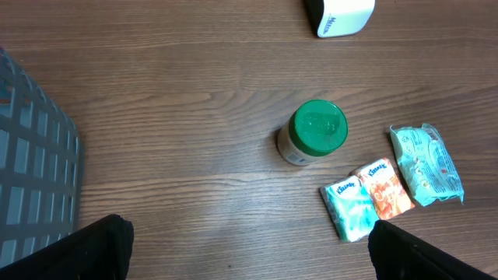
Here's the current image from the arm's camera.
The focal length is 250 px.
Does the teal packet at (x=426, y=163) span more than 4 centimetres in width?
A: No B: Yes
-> B
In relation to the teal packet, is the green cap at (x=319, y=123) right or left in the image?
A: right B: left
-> B
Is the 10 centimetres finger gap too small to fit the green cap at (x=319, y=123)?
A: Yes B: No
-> B
